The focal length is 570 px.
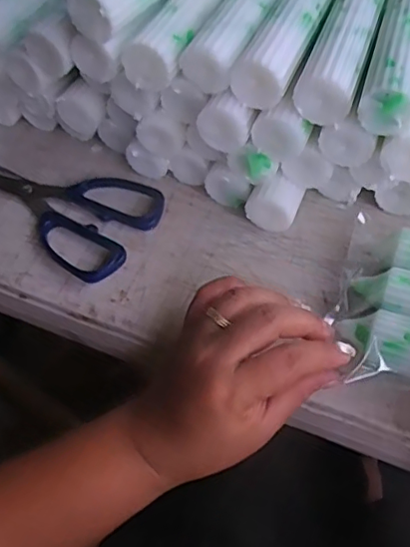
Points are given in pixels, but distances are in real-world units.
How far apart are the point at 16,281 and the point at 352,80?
25.3cm

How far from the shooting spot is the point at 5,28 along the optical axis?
420mm

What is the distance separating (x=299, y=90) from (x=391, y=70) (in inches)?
1.99

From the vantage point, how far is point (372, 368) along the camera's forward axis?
311mm

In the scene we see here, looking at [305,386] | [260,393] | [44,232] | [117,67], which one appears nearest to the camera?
[260,393]

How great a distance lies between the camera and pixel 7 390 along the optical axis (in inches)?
36.23

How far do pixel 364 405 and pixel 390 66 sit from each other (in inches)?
7.51

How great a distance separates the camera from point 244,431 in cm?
30.4

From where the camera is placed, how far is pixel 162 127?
1.283ft

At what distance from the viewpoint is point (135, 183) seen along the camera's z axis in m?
0.439

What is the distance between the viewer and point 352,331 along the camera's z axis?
33.2 cm

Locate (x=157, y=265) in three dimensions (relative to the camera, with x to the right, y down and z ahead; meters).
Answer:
(-0.033, -0.006, 0.394)

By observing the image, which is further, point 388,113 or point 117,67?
point 117,67

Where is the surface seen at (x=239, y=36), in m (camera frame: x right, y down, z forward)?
(0.021, -0.143, 0.343)

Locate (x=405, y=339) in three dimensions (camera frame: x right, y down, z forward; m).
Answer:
(0.110, 0.036, 0.313)

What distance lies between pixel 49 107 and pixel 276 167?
18.0 centimetres

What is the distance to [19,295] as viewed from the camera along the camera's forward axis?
0.391m

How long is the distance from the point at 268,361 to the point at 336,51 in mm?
183

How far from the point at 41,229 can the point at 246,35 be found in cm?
19.5

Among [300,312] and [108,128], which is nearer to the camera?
[300,312]

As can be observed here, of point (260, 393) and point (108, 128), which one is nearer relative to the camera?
point (260, 393)

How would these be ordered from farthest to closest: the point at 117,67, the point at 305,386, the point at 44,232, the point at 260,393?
the point at 44,232, the point at 117,67, the point at 305,386, the point at 260,393

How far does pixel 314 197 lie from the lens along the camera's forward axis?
410mm
